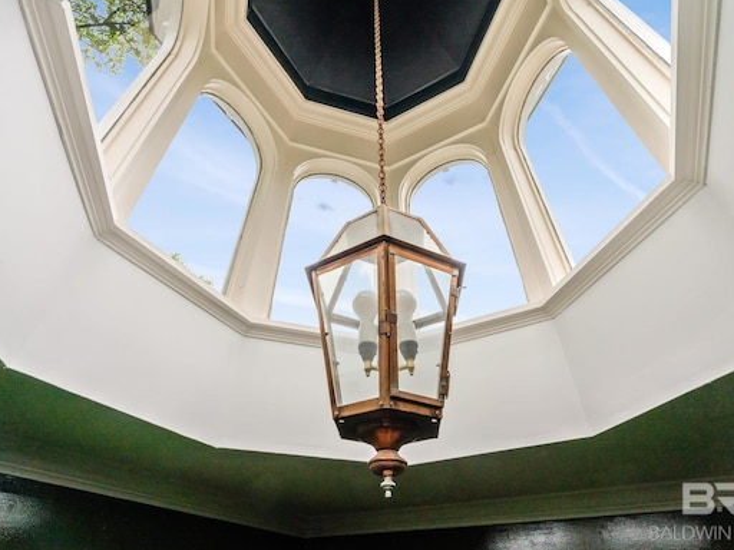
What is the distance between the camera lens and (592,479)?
2865mm

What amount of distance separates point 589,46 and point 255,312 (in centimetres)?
226

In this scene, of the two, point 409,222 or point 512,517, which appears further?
point 512,517

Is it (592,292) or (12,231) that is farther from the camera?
(592,292)

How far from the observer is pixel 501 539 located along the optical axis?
10.6 feet

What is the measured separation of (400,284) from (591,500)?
7.88ft

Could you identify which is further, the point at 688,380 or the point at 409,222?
the point at 688,380

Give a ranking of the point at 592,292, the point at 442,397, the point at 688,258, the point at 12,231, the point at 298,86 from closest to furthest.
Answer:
the point at 442,397 → the point at 12,231 → the point at 688,258 → the point at 592,292 → the point at 298,86

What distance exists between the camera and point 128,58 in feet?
8.13

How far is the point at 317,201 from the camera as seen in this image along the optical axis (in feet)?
11.8

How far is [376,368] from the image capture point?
1243 mm

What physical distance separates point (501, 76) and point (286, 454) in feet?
8.39

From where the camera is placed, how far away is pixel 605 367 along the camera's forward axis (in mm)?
2339

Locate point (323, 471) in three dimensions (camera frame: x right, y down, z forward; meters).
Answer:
(-0.24, 1.10, 2.94)

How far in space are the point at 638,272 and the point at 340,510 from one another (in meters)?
2.58

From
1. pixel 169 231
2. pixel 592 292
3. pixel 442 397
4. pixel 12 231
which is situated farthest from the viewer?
pixel 169 231

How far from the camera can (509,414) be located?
2608 millimetres

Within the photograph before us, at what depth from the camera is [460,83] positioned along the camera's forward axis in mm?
3388

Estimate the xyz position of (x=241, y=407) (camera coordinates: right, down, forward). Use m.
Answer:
(-0.63, 0.67, 2.66)

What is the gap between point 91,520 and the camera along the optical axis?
272 cm

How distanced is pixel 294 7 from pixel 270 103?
587mm

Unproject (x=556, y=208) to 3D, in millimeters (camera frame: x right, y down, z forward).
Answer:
(1113, -391, 3080)

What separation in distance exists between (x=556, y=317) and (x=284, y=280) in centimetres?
159
